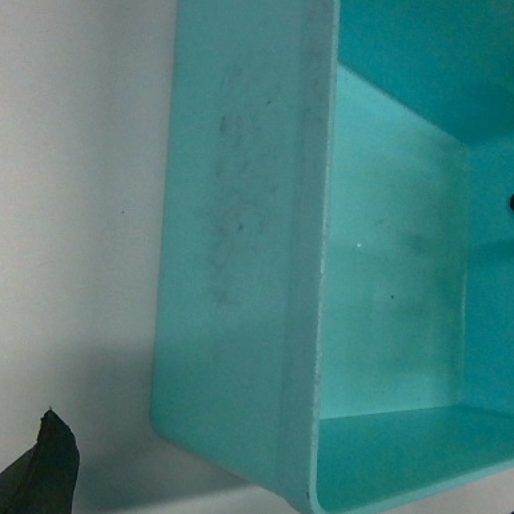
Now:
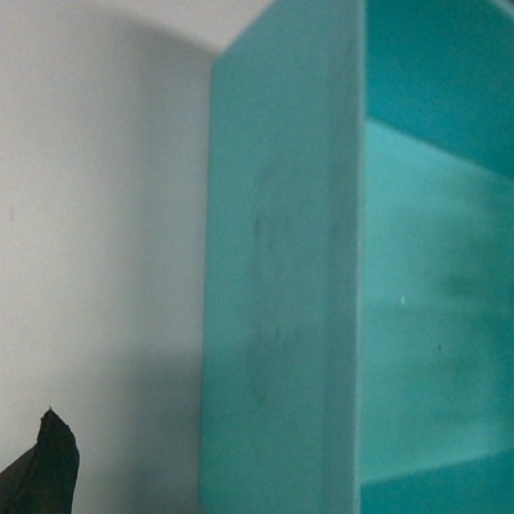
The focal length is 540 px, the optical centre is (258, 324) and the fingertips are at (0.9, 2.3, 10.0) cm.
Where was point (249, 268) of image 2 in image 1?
[214, 164]
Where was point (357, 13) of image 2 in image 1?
out of view
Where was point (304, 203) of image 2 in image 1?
[272, 99]
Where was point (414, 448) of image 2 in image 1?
[367, 390]
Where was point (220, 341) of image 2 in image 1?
[179, 247]
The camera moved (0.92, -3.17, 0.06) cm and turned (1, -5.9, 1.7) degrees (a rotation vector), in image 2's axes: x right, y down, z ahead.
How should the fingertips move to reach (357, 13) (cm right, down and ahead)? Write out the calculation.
Match in image 1: out of view, so can't triangulate
Depth by eye ≈ 16.1 cm
Right of the camera = (x - centre x) · depth / focal length = (357 - 258) · 16.1 / 540 = 3.0 cm
Down from the camera = (y - centre y) · depth / focal length = (13 - 324) · 16.1 / 540 = -9.3 cm
Offset = (right, down, depth) - fingertips = (3.0, -9.3, 16.1) - (0.9, 2.3, 10.0) = (2.1, -11.6, 6.1) cm
Between the fingers? no
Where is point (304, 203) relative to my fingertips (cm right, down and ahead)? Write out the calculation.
Match in image 1: (272, 99)
Lens distortion: small
With the camera's turn undone = (272, 99) rotated by (-1, 5.9, -1.7) degrees = (321, 107)
Parallax in y = 107 - 203 = -96 px
Pixels from centre = 107 - 324 = -217 px
Depth = (focal length · move down - pixels from centre · move ahead) / parallax = (540 · (-3.17) - (-217) · 0.06) / (-96) = (-1711.8 - (-13.02)) / (-96) = -1698.78 / (-96) = 17.7 cm
Right of the camera = (x - centre x) · depth / focal length = (304 - 258) · 17.7 / 540 = 1.5 cm
Down from the camera = (y - centre y) · depth / focal length = (203 - 324) · 17.7 / 540 = -4.0 cm
Offset = (right, down, depth) - fingertips = (1.5, -4.0, 17.7) - (0.9, 2.3, 10.0) = (0.6, -6.3, 7.7) cm
Between the fingers? no
